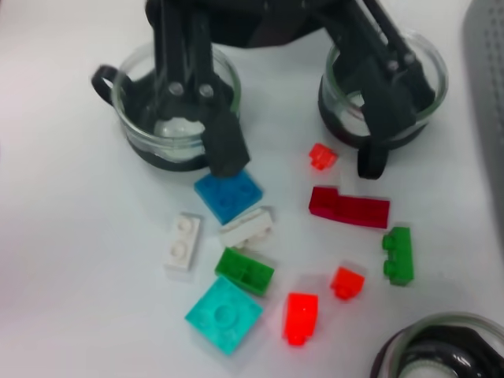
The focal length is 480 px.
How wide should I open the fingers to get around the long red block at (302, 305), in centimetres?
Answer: 1.6 centimetres
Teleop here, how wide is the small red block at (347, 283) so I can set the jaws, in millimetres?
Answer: 16 millimetres
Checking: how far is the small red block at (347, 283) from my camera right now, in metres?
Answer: 0.273 metres
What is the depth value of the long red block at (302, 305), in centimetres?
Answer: 25.1 centimetres
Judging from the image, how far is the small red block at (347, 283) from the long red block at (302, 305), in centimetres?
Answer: 3.6 centimetres
